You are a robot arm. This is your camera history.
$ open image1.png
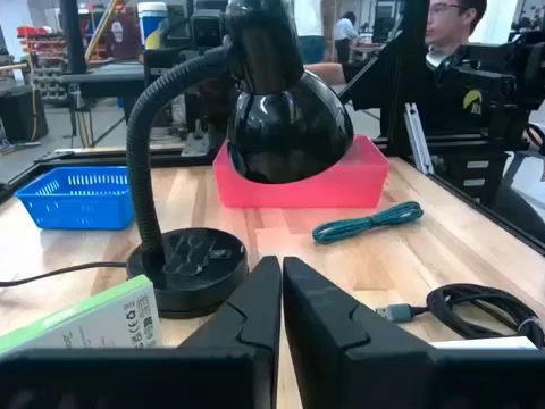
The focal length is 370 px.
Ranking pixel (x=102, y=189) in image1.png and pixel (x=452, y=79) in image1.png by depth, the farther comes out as pixel (x=452, y=79) in image1.png.
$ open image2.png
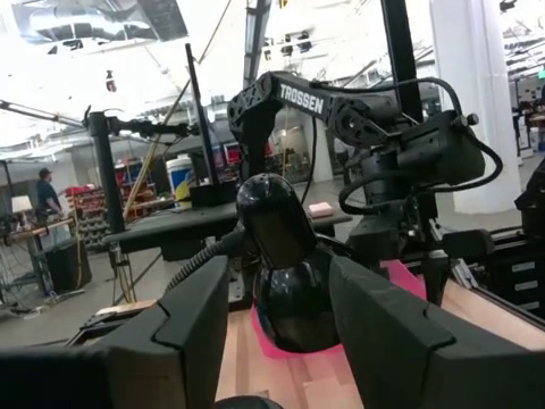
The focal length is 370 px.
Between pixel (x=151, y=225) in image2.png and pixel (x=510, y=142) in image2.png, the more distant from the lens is pixel (x=510, y=142) in image2.png.
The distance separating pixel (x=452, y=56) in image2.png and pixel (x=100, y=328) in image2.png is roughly 3.882m.
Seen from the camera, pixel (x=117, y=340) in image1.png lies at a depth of 0.246m.
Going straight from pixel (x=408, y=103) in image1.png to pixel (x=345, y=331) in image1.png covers 0.822m.
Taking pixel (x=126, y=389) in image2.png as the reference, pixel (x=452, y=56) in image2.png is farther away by 3.573m.
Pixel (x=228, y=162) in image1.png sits 0.591m from the camera.
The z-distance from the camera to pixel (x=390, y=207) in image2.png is 0.402m.
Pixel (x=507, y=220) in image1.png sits 0.569m from the camera.
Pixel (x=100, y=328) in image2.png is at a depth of 0.830m.
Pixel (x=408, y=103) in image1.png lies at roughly 0.802m from the camera.
